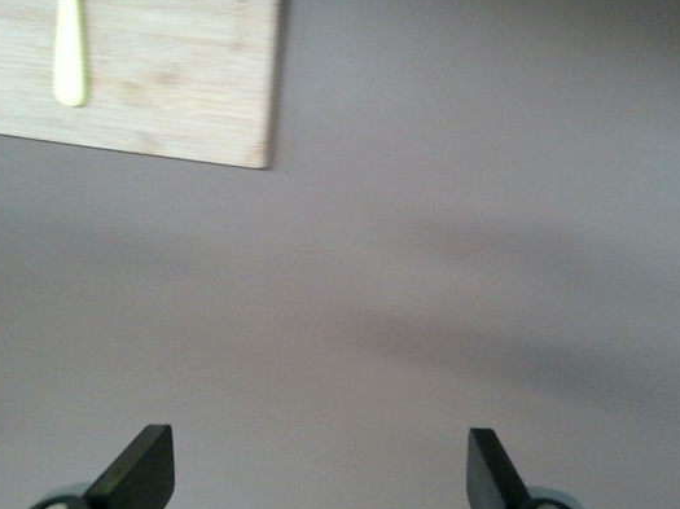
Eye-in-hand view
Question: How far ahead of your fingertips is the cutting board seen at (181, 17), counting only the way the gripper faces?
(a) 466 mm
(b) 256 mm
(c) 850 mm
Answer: (b) 256 mm

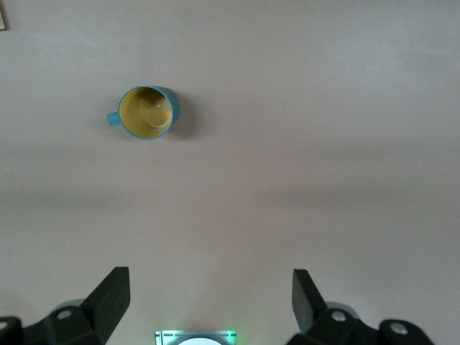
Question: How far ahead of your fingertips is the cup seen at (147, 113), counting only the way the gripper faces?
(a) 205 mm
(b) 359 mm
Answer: (b) 359 mm

